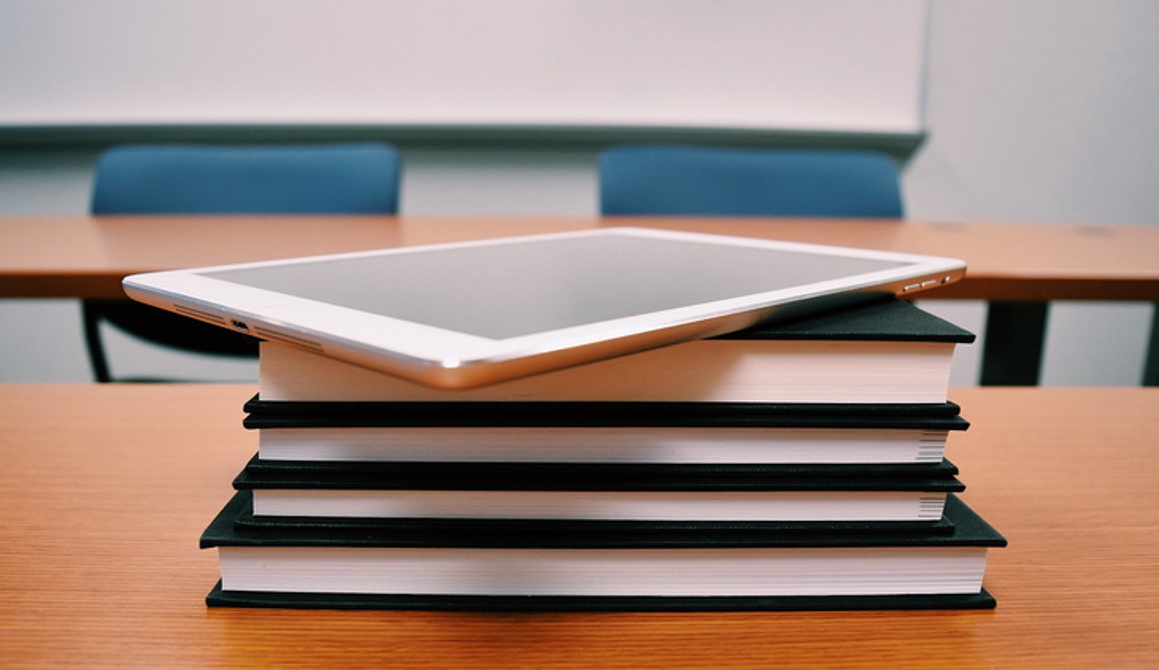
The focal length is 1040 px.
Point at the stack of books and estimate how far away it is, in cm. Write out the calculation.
Position in the image: (615, 478)
Opposite edges: (227, 504), (951, 465)
Size in pixels = sqrt((951 - 227)**2 + (504 - 465)**2) = 725 px
Real size ~ 23.2 cm
Depth = focal length * real size / size in pixels = 1040 * 23.2 / 725 = 33.3 cm
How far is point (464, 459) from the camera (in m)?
0.333
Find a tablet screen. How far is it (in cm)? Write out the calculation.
Position in the image: (550, 278)
Opposite edges: (202, 273), (902, 264)
Size in pixels = sqrt((902 - 202)**2 + (273 - 264)**2) = 700 px
Real size ~ 24.8 cm
Depth = focal length * real size / size in pixels = 1040 * 24.8 / 700 = 36.8 cm
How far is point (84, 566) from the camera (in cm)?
36.5
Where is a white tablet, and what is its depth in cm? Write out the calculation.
Position in the image: (531, 299)
Opposite edges: (137, 299), (962, 273)
Size in pixels = sqrt((962 - 137)**2 + (299 - 273)**2) = 825 px
Real size ~ 26.8 cm
Depth = focal length * real size / size in pixels = 1040 * 26.8 / 825 = 33.8 cm
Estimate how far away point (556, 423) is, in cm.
32.3
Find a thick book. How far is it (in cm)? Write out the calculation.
Position in the image: (602, 567)
Opposite edges: (221, 567), (983, 567)
Size in pixels = 983 - 221 = 762 px
Real size ~ 24.8 cm
Depth = focal length * real size / size in pixels = 1040 * 24.8 / 762 = 33.8 cm
